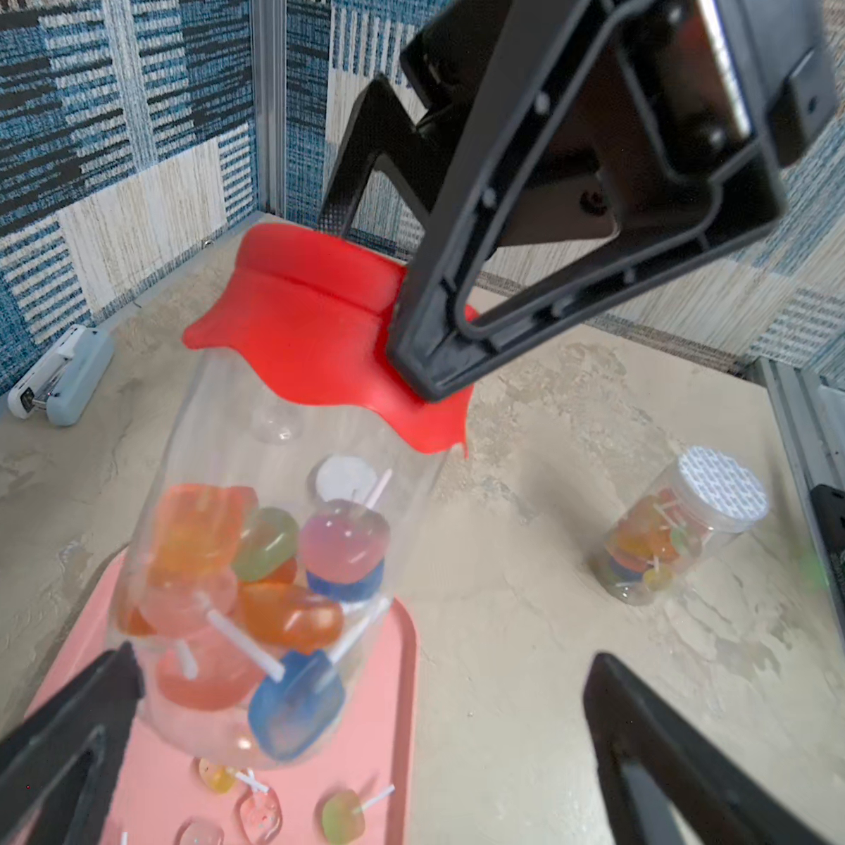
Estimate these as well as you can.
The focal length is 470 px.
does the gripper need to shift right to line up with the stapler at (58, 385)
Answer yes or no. No.
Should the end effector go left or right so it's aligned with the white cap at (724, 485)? Right.
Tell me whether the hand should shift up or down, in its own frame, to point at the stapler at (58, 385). Down.
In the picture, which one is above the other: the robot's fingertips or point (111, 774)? The robot's fingertips.
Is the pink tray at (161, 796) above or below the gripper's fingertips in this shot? Below.
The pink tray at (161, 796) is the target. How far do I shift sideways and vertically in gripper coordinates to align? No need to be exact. 11 cm left; 20 cm down.
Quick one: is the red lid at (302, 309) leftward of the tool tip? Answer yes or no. Yes.
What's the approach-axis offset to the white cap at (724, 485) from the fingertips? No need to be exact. 18 cm.
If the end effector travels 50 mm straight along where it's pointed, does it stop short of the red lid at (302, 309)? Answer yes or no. No.
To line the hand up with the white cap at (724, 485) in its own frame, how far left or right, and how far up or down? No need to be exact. 23 cm right; 9 cm down.
